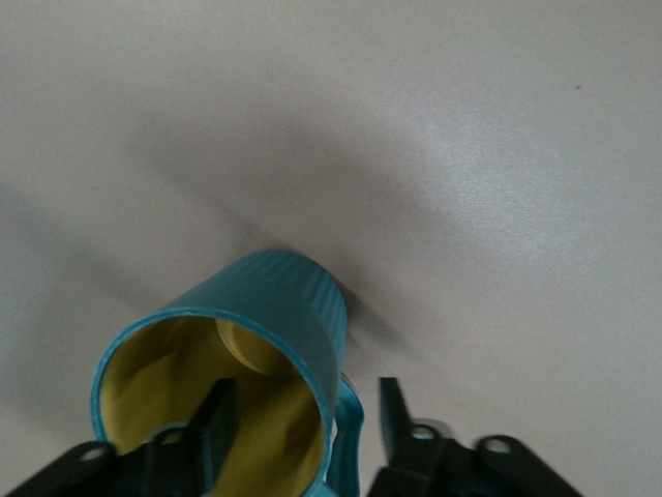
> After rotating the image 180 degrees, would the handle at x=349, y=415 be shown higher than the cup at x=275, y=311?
Yes.
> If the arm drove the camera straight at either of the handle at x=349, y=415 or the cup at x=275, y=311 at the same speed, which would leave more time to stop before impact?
The handle.
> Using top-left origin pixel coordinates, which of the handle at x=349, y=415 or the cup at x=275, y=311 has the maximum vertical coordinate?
The handle.
